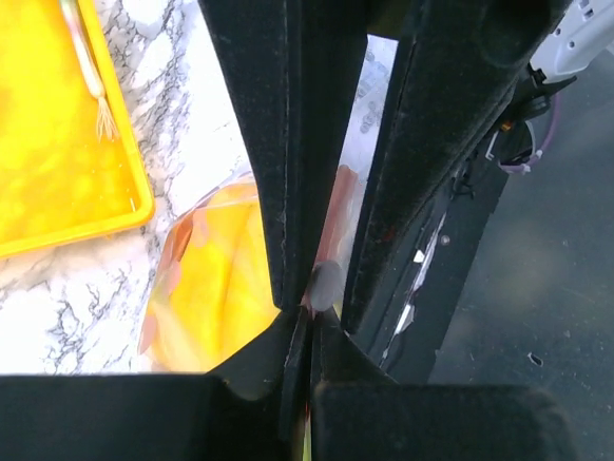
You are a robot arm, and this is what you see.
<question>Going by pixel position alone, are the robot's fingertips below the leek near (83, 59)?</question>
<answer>Yes.</answer>
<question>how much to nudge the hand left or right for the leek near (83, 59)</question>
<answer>Should be 23.4 cm left.</answer>
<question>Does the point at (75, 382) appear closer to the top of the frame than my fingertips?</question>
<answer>No.</answer>
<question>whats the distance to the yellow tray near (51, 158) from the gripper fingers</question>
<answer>The fingertips are 38.3 cm from the yellow tray near (51, 158).</answer>
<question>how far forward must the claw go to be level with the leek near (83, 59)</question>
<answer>I'd say 32.8 cm.</answer>
